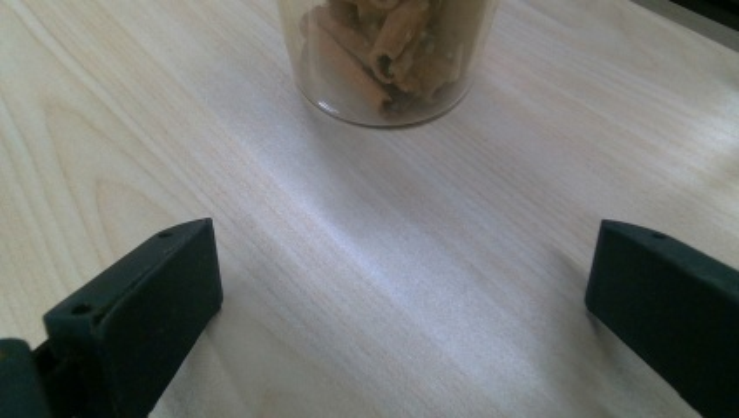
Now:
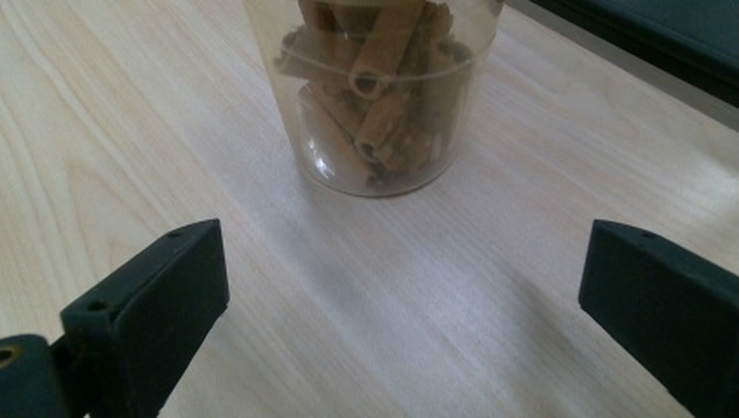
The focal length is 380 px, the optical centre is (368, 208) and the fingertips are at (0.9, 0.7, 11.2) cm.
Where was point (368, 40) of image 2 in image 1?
out of view
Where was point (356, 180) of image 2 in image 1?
[367, 107]
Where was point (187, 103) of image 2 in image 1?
[176, 39]
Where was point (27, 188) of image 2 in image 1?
out of view
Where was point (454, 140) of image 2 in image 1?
[473, 60]
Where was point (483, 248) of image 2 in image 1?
[505, 175]
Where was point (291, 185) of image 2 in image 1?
[296, 118]
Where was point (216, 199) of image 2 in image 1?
[214, 134]
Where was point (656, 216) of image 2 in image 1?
[682, 143]
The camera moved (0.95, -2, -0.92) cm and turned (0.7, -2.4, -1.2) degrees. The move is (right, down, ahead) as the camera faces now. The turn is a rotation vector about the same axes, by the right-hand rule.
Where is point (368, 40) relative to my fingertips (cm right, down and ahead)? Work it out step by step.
In image 1: out of view, so can't triangulate
Depth ≈ 8.4 cm
Right of the camera = (x − centre x) × depth / focal length = (368 − 368) × 8.4 / 380 = 0.0 cm
Down from the camera = (y − centre y) × depth / focal length = (40 − 208) × 8.4 / 380 = -3.7 cm
From the fingertips = (right, down, depth) − fingertips = (0.0, -3.7, 8.4) − (0.9, 0.7, 11.2) = (-0.9, -4.4, -2.8) cm
If I closed now, would that point be between the fingertips? no
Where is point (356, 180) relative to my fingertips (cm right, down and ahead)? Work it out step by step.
In image 1: (367, 107)
Lens distortion: small
Without the rotation = (367, 107) rotated by (-0.7, 2.4, 1.2) degrees = (385, 112)
Shift in y = 112 − 180 = -68 px
Pixels from centre = 112 − 208 = -96 px
Depth = (focal length × move down − pixels from centre × move ahead) / shift = (380 × (-2) − (-96) × (-0.92)) / (-68) = (-760 − 88.32) / (-68) = -848.32 / (-68) = 12.5 cm
Right of the camera = (x − centre x) × depth / focal length = (356 − 368) × 12.5 / 380 = -0.4 cm
Down from the camera = (y − centre y) × depth / focal length = (180 − 208) × 12.5 / 380 = -0.9 cm
From the fingertips = (right, down, depth) − fingertips = (-0.4, -0.9, 12.5) − (0.9, 0.7, 11.2) = (-1.3, -1.6, 1.3) cm
If I closed now, would that point be between the fingertips? no
